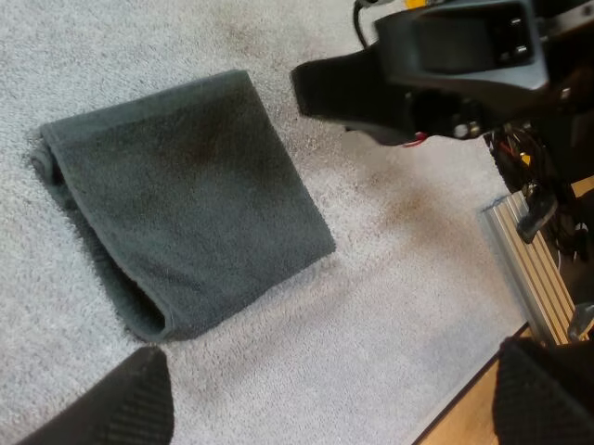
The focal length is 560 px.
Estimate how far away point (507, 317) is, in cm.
55.3
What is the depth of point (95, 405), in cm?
7.7
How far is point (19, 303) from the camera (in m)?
0.272
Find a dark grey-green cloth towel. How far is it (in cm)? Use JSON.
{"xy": [178, 184], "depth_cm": 35.0}
